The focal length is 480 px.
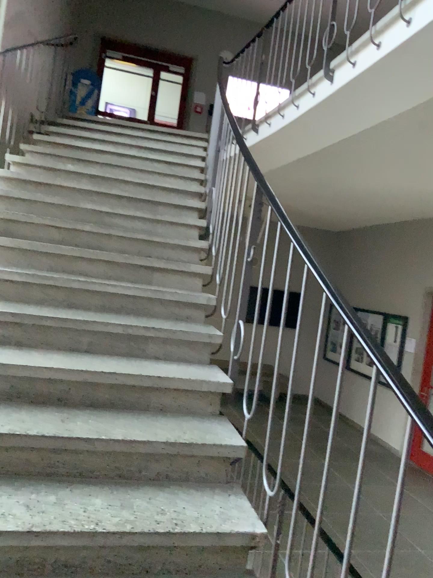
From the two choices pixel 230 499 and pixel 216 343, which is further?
pixel 216 343

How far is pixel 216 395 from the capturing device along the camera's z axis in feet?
6.88

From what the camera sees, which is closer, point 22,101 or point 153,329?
point 153,329

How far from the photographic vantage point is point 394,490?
3.51 ft

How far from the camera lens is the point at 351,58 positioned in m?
3.09

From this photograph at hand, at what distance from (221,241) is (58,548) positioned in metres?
1.89

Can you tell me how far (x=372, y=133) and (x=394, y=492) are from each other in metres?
3.13

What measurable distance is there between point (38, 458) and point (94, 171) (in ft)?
9.52

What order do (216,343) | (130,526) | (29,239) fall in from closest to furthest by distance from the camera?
1. (130,526)
2. (216,343)
3. (29,239)

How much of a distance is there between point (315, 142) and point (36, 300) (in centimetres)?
276

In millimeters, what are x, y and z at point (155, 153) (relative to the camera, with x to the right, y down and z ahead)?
(-591, -1268, 4742)

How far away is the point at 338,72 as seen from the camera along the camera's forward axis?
3.28m

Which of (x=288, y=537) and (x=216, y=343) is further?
(x=216, y=343)

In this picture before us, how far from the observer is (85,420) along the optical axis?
1830mm

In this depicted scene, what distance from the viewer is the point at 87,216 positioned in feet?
11.0

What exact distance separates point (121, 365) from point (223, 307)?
0.73m

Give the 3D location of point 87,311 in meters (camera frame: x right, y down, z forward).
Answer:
(-0.65, 0.15, 2.46)

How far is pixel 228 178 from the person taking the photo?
10.5 feet

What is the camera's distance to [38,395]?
193 cm

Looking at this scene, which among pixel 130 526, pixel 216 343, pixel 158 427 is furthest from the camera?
pixel 216 343

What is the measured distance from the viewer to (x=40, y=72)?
4438 mm

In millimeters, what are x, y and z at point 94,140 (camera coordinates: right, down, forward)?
(-1191, -1403, 4746)

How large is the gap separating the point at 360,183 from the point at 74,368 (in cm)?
386
